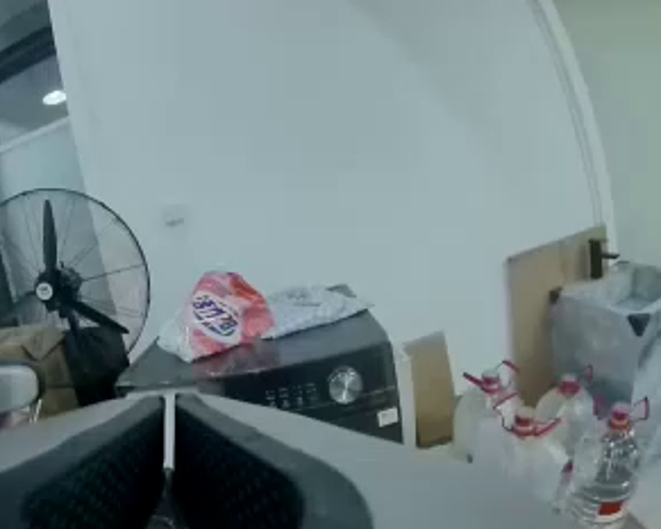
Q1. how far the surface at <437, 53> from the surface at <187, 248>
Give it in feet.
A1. 4.5

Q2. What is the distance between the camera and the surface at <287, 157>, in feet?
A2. 4.5

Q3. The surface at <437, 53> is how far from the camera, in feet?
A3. 4.7

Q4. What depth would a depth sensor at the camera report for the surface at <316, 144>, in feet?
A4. 4.6

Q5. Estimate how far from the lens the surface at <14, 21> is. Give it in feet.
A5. 3.9

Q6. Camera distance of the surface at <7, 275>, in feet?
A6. 4.8

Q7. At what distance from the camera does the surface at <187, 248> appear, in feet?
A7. 4.5

